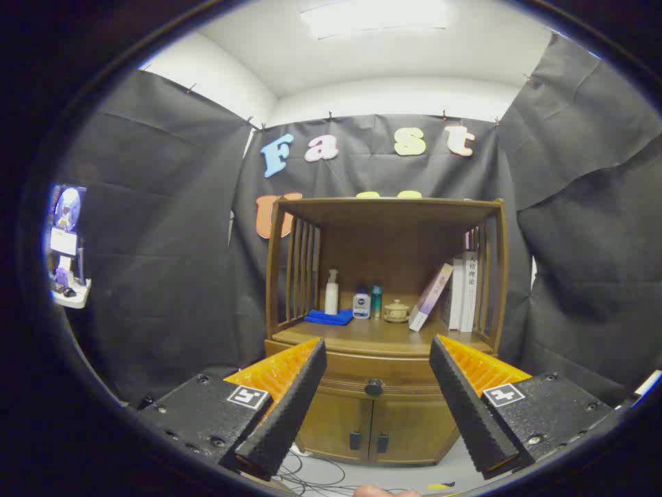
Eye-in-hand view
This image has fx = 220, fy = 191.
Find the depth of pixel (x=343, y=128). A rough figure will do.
~1403 millimetres
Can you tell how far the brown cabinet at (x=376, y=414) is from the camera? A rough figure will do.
~382 millimetres
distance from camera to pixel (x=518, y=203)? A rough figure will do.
~879 millimetres
